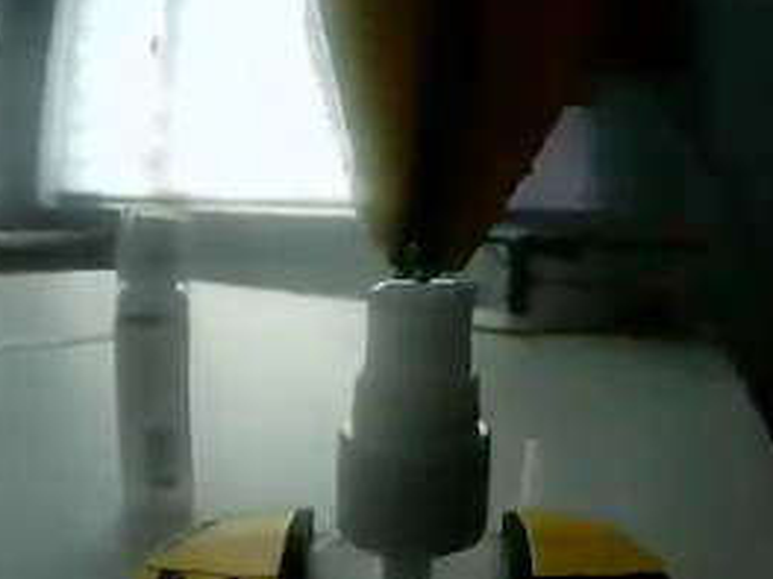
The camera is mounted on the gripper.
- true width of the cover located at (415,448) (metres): 0.02
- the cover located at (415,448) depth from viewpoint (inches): 3
